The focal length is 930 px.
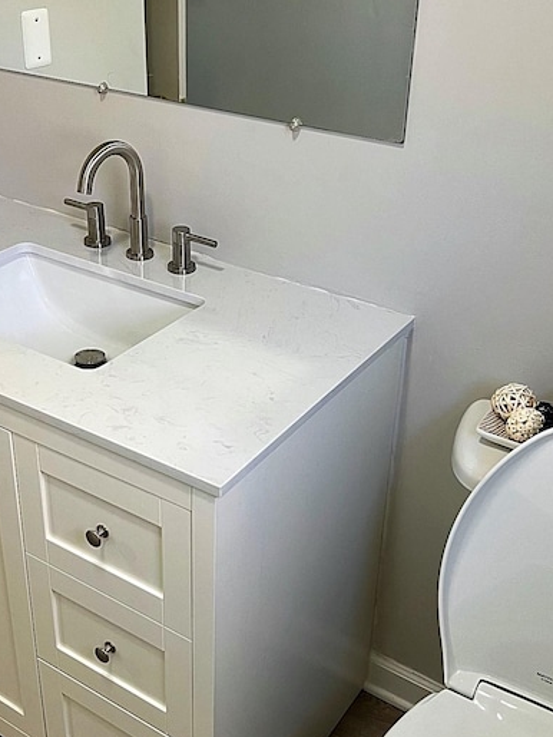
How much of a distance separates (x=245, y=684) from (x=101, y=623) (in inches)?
9.1

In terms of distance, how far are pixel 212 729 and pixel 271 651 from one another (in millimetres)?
156

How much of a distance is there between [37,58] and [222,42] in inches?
16.7

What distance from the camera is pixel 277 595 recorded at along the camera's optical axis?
4.51 ft

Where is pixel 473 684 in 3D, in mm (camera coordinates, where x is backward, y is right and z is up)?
(-1320, 277, -445)

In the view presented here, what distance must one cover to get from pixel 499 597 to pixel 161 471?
511 millimetres

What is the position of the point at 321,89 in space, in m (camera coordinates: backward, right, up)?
(-1.43, 0.07, 0.43)

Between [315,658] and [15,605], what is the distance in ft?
1.68

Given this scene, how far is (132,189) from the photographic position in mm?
1583

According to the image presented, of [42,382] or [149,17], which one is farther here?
[149,17]

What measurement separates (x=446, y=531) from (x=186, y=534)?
630 millimetres

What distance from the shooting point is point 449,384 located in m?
1.53

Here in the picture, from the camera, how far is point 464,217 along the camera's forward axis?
1.39 meters

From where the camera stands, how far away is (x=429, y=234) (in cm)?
143

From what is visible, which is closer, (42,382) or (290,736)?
(42,382)

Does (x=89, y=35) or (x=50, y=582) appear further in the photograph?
(x=89, y=35)

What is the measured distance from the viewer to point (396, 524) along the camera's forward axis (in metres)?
1.70

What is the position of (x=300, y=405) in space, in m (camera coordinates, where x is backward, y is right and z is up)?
(-1.27, 0.03, -0.05)

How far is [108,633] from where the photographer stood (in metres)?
1.37

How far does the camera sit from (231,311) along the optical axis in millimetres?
1504

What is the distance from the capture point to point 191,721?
1325 millimetres
